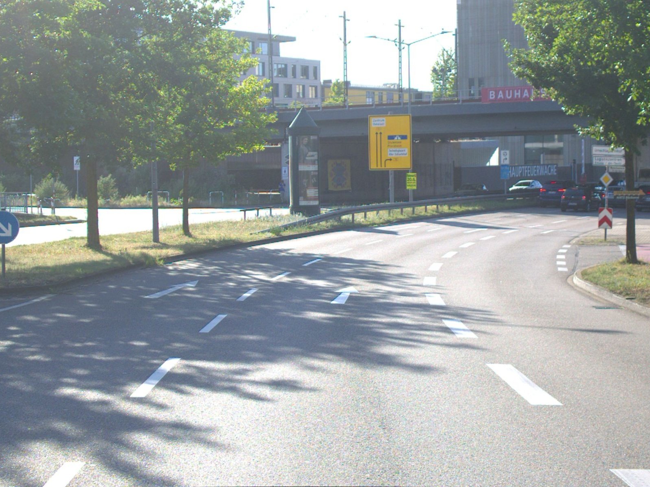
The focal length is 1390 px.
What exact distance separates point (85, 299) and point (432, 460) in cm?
1464

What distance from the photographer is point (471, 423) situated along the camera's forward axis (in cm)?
1047

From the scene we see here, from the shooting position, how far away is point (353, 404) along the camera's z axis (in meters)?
11.3

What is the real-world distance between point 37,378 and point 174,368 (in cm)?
149

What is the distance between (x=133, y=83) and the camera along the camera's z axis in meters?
37.5

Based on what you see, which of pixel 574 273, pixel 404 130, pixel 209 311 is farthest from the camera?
pixel 404 130

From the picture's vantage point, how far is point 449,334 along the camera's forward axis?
711 inches

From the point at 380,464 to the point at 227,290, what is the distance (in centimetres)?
1683

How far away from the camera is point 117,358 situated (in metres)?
14.3

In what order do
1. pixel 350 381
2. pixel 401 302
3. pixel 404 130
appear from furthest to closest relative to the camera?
pixel 404 130 → pixel 401 302 → pixel 350 381

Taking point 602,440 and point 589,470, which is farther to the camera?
point 602,440

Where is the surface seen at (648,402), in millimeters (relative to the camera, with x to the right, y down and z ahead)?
(2673, 1306, 11551)

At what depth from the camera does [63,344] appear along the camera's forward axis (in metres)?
15.6

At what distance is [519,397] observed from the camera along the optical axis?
11817 mm

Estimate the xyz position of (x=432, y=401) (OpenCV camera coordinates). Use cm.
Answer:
(89, 130, 1155)

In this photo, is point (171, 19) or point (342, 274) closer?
point (342, 274)

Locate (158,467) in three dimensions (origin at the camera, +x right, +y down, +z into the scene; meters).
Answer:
(-1.01, 1.35, 8.45)

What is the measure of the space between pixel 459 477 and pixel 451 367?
6.05m

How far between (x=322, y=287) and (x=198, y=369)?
13.5 meters

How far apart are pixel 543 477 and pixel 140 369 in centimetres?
612

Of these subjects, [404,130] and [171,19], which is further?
[404,130]

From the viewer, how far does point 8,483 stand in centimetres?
775

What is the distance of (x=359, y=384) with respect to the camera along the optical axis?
12699 mm
